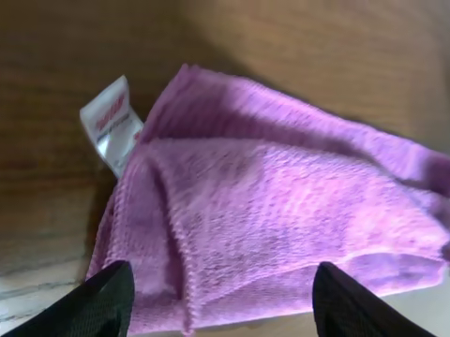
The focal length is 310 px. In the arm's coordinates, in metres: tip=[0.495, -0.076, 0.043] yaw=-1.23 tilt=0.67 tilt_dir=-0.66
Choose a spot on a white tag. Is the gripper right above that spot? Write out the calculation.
White tag: at (111, 126)
Spot straight below the gripper: (163, 237)
Offset right in the image ≈ -0.018 m
Offset up in the image ≈ 0.047 m
Image right, in the arm's axes = (cos(yaw), sin(yaw)) = (cos(-1.23), sin(-1.23)) = (0.334, -0.942)
Image up, in the arm's axes = (-sin(yaw), cos(yaw)) = (0.942, 0.334)
Move = offset right × image right + offset up × image up = -0.018 × (0.334, -0.942) + 0.047 × (0.942, 0.334) = (0.038, 0.033) m
Target = tip + move = (0.495, -0.076) + (0.038, 0.033) = (0.533, -0.043) m
Length of the move = √(0.038² + 0.033²) = 0.050 m
Lined up (within 0.02 m)? 0.050 ≥ 0.02, so no
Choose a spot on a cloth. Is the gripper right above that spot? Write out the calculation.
Cloth: at (284, 206)
Spot straight below the gripper: (163, 237)
Offset right in the image ≈ 0.067 m
Offset up in the image ≈ 0.006 m
Image right, in the arm's axes = (cos(yaw), sin(yaw)) = (cos(-1.23), sin(-1.23)) = (0.334, -0.942)
Image up, in the arm's axes = (-sin(yaw), cos(yaw)) = (0.942, 0.334)
Move = offset right × image right + offset up × image up = 0.067 × (0.334, -0.942) + 0.006 × (0.942, 0.334) = (0.028, -0.061) m
Target = tip + move = (0.495, -0.076) + (0.028, -0.061) = (0.523, -0.137) m
Length of the move = √(0.028² + (-0.061)²) = 0.067 m
Lined up (within 0.02 m)? 0.067 ≥ 0.02, so no
